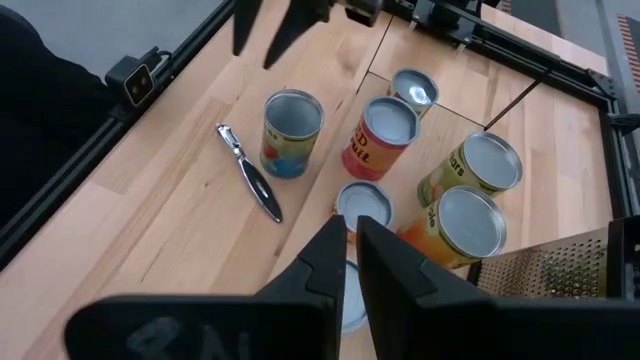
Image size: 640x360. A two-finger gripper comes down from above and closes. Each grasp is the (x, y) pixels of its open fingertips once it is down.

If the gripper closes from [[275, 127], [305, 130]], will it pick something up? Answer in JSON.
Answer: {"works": false, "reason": "too_narrow"}

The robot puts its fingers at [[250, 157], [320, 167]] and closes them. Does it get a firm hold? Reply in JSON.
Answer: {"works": false, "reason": "slips"}

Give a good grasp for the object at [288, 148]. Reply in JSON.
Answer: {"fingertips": [[253, 118], [326, 136]]}

